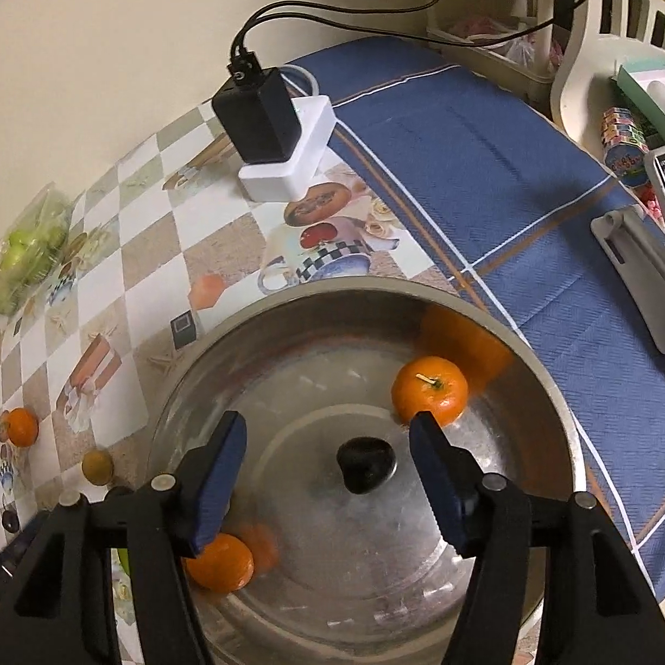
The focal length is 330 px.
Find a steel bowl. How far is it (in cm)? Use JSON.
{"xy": [533, 372], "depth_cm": 13.3}
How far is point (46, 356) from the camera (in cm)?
26.2
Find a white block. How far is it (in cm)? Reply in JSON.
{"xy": [305, 154], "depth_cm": 23.0}
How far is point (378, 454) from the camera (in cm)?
14.9
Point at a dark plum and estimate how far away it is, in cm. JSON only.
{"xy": [365, 464], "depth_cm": 14.7}
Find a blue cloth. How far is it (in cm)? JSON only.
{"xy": [490, 177], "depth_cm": 21.2}
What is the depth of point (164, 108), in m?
0.332
